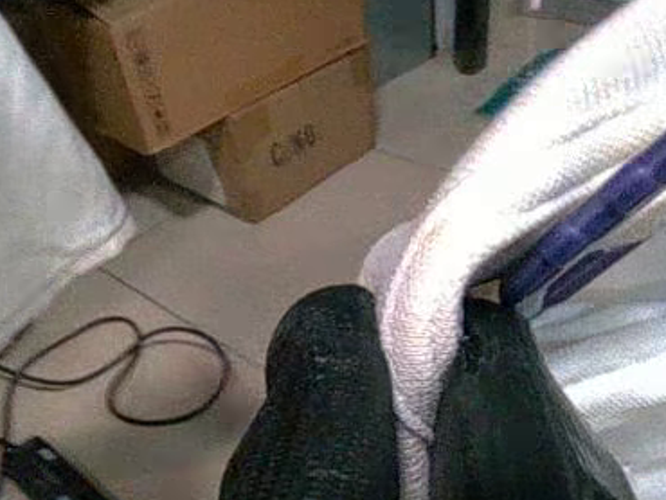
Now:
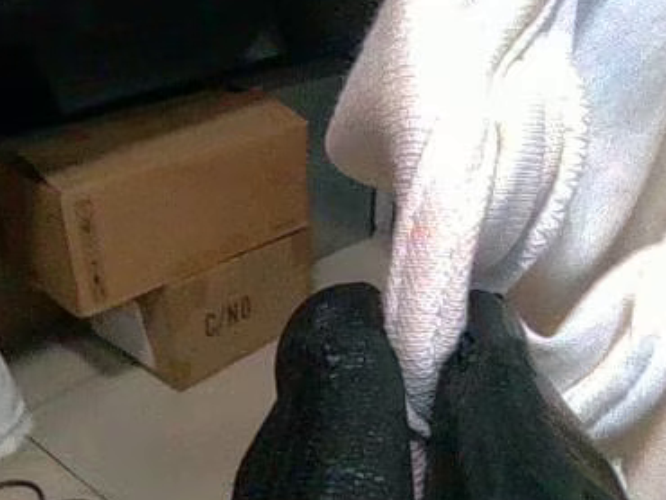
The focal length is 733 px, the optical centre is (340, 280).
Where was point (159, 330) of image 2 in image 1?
[226, 163]
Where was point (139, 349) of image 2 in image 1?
[209, 185]
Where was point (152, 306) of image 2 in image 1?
[216, 140]
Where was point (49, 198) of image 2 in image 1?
[99, 33]
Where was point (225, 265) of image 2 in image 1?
[285, 90]
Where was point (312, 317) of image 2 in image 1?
on the gripper
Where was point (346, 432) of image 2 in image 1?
on the gripper
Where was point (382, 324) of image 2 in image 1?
on the gripper
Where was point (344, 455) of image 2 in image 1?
on the gripper
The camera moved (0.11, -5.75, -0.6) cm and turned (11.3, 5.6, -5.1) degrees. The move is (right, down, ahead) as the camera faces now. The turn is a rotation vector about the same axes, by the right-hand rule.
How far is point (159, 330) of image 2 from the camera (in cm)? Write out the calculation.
Match in image 1: (226, 163)
Lens distortion: small
With the camera's turn undone = (226, 163) rotated by (-11.3, -5.6, 5.1) degrees = (158, 295)
Shift in y = 295 - 330 = -35 px
Pixels from centre = 295 - 280 = 15 px
Depth = (focal length * move down - pixels from centre * move ahead) / shift = (733 * (-5.75) - 15 * (-0.6)) / (-35) = (-4214.75 - (-9)) / (-35) = -4205.75 / (-35) = 120.2 cm
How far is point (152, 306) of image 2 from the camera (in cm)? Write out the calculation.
Match in image 1: (216, 140)
Lens distortion: small
With the camera's turn undone = (216, 140) rotated by (-11.3, -5.6, 5.1) degrees = (151, 271)
Shift in y = 271 - 306 = -35 px
Pixels from centre = 271 - 280 = -9 px
Depth = (focal length * move down - pixels from centre * move ahead) / shift = (733 * (-5.75) - (-9) * (-0.6)) / (-35) = (-4214.75 - 5.4) / (-35) = -4220.15 / (-35) = 120.6 cm
